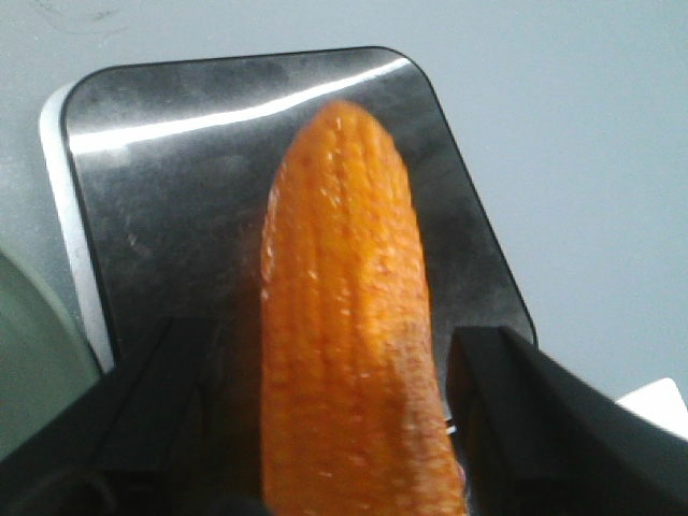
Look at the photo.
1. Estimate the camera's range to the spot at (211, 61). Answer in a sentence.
In camera coordinates, the spot at (211, 61) has a depth of 18.4 centimetres.
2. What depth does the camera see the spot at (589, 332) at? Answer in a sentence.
The spot at (589, 332) appears at a camera distance of 24.8 centimetres.
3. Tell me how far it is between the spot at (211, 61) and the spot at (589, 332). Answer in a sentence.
distance from the spot at (211, 61) to the spot at (589, 332) is roughly 20.3 centimetres
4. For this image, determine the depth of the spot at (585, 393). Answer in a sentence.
The camera sees the spot at (585, 393) at a depth of 8.3 centimetres.
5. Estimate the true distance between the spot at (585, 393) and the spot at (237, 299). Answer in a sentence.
The 3D distance between the spot at (585, 393) and the spot at (237, 299) comes to 10.3 centimetres.
